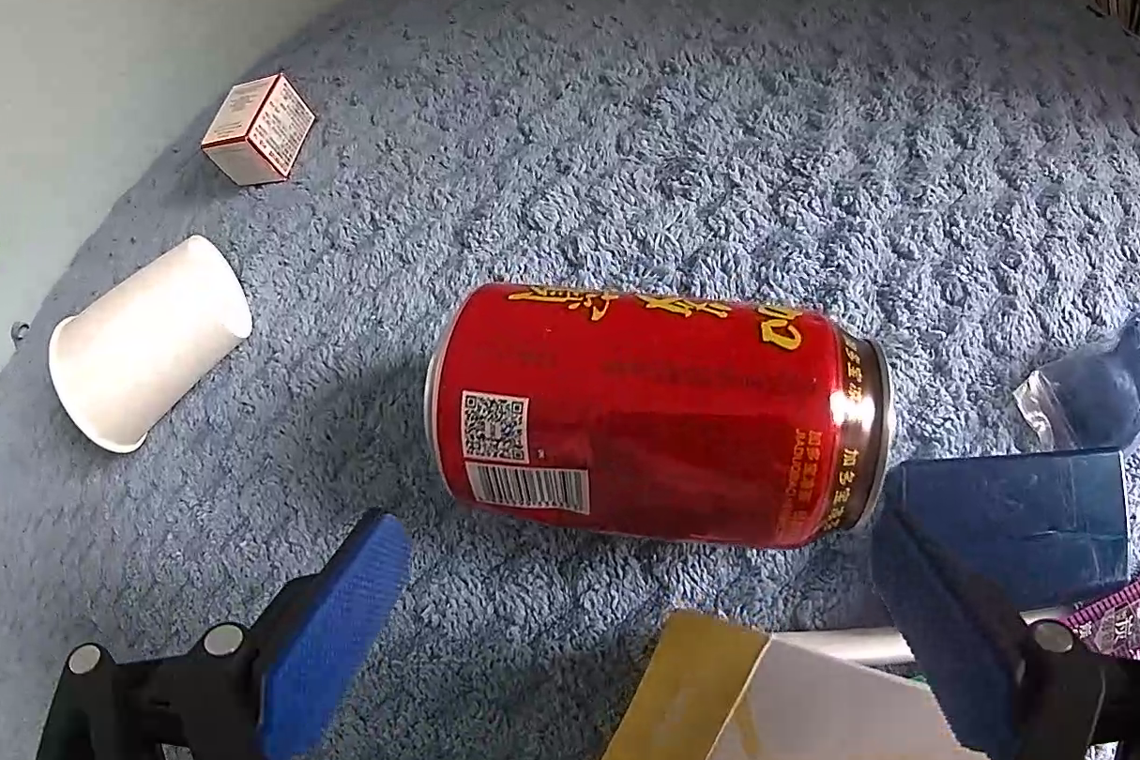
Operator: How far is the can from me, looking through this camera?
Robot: 13.4 centimetres
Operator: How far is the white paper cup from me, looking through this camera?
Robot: 18.8 centimetres
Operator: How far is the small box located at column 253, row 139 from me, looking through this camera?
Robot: 22.9 centimetres
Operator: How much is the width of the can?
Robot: 6.3 centimetres
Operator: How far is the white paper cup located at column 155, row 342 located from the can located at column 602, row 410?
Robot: 21.2 centimetres
